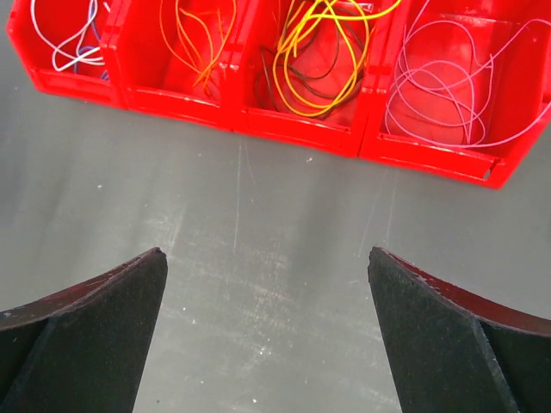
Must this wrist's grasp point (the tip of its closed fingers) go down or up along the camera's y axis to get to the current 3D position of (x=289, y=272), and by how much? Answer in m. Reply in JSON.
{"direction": "down", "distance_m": 0.041}

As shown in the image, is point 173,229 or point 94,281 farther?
point 173,229

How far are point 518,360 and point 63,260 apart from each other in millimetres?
424

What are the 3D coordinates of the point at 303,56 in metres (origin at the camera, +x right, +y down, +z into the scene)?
(0.029, -0.159, 0.350)

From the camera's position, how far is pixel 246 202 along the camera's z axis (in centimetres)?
34.5

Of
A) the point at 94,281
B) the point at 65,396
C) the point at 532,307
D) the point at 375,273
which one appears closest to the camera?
the point at 65,396

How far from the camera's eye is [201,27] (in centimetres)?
37.7

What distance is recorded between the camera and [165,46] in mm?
361

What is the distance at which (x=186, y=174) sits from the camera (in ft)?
1.187

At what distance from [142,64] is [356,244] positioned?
277mm

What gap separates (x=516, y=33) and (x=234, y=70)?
0.249 m

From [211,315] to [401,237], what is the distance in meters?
0.200

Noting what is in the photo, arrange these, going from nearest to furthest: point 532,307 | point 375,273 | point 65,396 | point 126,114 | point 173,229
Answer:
point 65,396 → point 375,273 → point 532,307 → point 173,229 → point 126,114

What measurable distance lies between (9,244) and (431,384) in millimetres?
464

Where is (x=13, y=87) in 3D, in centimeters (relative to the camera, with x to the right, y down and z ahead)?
(-32.9, -15.4, 41.9)

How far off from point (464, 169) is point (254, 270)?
0.209 meters

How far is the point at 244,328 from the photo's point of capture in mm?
329

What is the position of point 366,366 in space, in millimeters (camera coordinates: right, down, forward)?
(83, 143, 305)

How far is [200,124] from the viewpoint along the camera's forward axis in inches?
14.42

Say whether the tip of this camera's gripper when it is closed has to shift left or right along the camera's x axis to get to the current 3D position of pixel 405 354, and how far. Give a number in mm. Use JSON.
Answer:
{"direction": "right", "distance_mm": 46}

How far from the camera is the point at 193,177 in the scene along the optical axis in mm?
360

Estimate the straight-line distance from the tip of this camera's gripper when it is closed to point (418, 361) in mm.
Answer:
72

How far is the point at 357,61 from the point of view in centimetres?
33.7

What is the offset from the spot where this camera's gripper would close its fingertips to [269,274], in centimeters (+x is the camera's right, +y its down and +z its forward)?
(-0.2, 4.3, 18.3)

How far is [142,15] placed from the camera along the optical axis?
0.319 m

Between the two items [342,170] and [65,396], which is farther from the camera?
[342,170]

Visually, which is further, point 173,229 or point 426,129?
point 173,229
